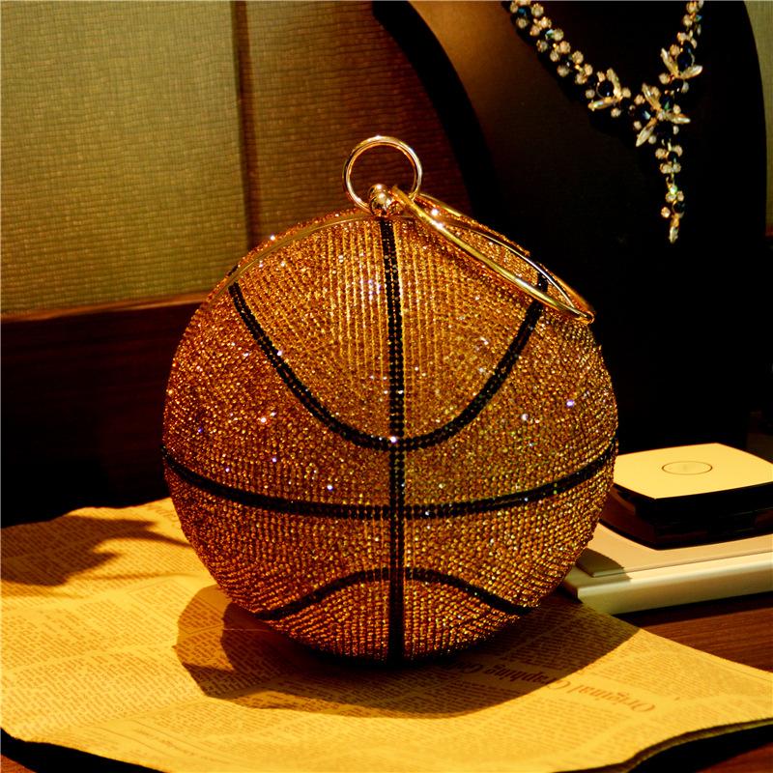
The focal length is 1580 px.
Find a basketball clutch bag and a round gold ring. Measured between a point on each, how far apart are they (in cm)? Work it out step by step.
Basketball clutch bag: at (387, 427), depth ~ 50.3 cm
Round gold ring: at (556, 303), depth ~ 52.6 cm
Gap in the image plane ~ 6.9 cm
Depth gap = 52.6 - 50.3 = 2.3 cm
Straight-line distance = sqrt(gap in the image plane**2 + depth gap**2) = sqrt(6.9**2 + 2.3**2) = 7.3 cm
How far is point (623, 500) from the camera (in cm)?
63.1
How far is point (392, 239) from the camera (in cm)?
53.1
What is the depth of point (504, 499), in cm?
51.2
